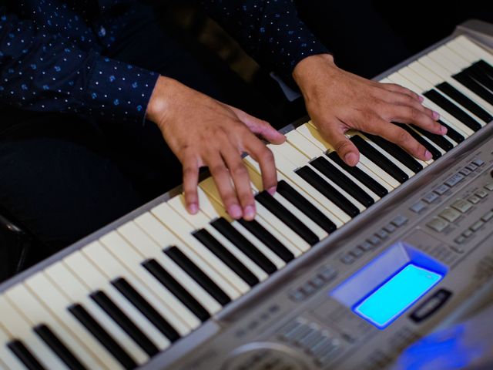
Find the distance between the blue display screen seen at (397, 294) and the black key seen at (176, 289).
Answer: 224 mm
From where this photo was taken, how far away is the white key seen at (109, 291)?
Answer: 946 mm
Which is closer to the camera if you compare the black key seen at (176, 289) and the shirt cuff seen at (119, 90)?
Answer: The black key
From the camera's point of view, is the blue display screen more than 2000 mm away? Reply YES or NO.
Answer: NO
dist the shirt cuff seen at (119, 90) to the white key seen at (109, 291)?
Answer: 265 mm
